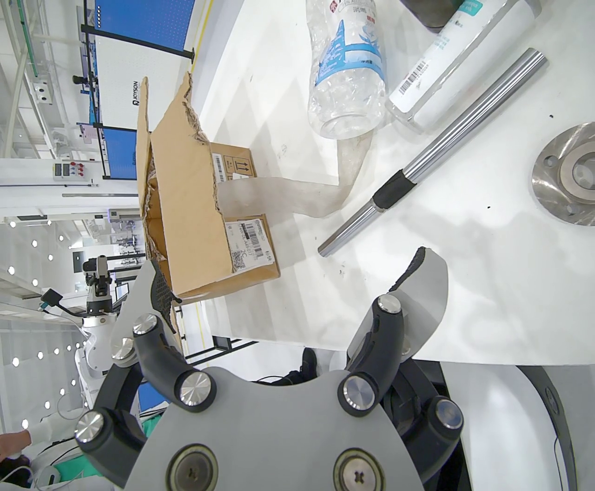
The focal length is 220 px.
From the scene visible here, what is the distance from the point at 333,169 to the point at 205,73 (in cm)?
280.1

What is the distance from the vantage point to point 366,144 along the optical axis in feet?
0.717

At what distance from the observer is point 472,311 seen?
15.7 centimetres

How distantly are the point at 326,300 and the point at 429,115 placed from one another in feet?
0.714

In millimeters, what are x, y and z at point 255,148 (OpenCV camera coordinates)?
(-51, -157, 395)

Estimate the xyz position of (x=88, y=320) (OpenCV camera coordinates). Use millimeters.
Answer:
(-470, 200, 527)

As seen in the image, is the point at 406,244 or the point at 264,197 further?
the point at 264,197

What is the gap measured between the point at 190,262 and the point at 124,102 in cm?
386.7

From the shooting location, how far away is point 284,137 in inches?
12.79

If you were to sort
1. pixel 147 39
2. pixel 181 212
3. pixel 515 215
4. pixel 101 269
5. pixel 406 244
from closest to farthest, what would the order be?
pixel 515 215 → pixel 406 244 → pixel 181 212 → pixel 101 269 → pixel 147 39

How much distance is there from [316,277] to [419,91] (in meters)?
0.221

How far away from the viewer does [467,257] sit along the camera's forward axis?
0.158 metres

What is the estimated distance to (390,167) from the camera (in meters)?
0.202

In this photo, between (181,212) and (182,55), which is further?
(182,55)

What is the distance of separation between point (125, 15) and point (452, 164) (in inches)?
130.93

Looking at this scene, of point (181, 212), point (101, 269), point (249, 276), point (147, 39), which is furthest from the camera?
point (147, 39)

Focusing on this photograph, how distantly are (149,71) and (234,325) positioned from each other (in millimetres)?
3454

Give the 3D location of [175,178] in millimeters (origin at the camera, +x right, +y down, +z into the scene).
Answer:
(-128, -70, 265)

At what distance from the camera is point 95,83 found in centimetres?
262.1

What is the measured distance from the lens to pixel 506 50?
124 mm

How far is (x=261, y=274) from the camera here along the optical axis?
348mm

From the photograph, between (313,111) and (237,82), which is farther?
(237,82)

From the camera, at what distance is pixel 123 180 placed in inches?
165.72
